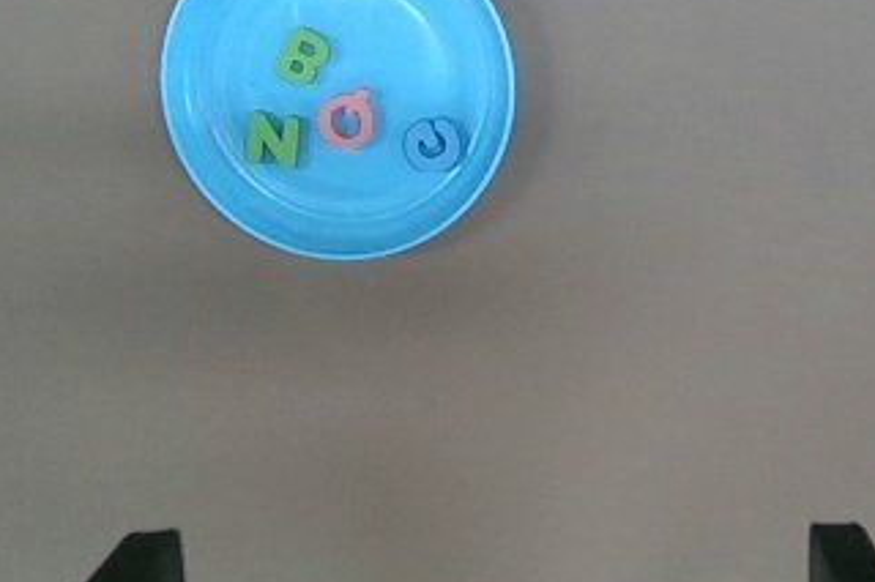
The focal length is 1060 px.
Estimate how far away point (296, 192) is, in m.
0.62
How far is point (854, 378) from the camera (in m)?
0.65
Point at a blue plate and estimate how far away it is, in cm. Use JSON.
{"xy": [222, 159], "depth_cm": 61.0}
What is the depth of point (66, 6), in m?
0.61
